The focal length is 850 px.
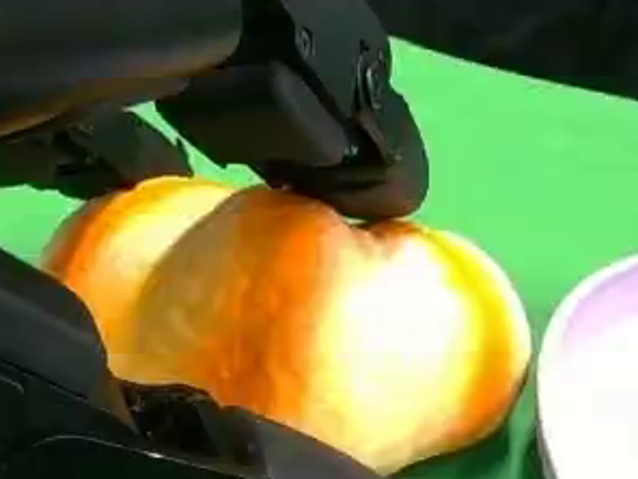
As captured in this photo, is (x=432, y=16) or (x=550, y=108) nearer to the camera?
(x=550, y=108)

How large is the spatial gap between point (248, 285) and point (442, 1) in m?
0.71

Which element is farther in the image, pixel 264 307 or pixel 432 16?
pixel 432 16

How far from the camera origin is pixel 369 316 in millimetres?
141

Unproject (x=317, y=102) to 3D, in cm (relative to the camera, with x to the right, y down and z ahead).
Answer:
(0.0, -1.9, 12.2)

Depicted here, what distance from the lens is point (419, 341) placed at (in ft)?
0.49

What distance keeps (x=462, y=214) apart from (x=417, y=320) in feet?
0.47

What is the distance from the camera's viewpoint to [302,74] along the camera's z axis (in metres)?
0.12

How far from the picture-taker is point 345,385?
135mm

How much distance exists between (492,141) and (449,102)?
4.1 centimetres

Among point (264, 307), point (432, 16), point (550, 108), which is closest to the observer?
point (264, 307)

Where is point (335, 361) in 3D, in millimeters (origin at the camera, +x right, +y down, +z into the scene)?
(2, 19, 134)

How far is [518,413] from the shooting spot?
19.7 cm

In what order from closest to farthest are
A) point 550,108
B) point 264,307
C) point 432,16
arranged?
point 264,307 < point 550,108 < point 432,16

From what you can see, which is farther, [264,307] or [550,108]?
[550,108]

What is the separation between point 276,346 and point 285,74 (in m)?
0.04

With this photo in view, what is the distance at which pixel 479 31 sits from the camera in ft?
2.63

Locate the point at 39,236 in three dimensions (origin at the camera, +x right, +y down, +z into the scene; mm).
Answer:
(-77, -1, 230)

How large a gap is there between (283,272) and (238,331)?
0.01 m

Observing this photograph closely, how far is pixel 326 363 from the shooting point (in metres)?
0.13

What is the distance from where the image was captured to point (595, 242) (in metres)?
0.29

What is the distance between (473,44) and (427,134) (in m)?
0.49

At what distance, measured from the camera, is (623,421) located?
19.3 cm
